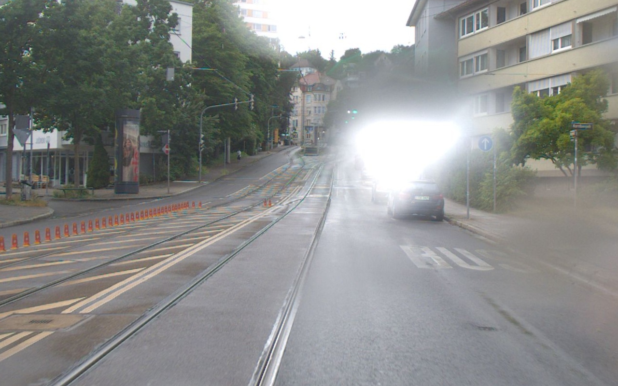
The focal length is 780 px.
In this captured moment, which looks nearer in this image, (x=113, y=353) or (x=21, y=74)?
(x=113, y=353)

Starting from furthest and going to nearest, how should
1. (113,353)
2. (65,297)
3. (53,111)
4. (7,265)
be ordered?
1. (53,111)
2. (7,265)
3. (65,297)
4. (113,353)

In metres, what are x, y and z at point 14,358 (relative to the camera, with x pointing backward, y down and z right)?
(-6.51, 1.29, -2.42)

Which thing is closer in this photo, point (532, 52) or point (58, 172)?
point (532, 52)

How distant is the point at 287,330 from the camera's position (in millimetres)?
7677

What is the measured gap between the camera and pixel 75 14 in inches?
1450

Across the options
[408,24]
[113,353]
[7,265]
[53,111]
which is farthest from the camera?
[408,24]

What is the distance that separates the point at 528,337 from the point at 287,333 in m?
2.30

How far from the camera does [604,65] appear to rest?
4207 centimetres

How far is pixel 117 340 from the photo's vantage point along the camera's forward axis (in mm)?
7160

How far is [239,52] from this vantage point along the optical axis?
76.4 metres

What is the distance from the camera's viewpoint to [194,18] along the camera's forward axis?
74.4 meters

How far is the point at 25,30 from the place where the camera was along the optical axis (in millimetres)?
35720

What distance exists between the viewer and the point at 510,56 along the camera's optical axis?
51.6 m

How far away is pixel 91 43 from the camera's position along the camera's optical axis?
3831 centimetres

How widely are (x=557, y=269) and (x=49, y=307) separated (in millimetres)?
8879

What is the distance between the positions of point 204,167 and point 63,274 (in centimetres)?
6008

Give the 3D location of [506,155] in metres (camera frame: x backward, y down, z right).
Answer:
(-36.89, -1.73, 9.40)

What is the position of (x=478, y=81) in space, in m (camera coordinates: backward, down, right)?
(-52.77, -7.28, 11.56)

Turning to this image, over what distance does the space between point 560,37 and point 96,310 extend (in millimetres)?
40146

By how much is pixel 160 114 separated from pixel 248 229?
1367 inches

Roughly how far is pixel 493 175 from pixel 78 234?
19138 millimetres

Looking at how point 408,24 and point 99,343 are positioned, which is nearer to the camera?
point 99,343
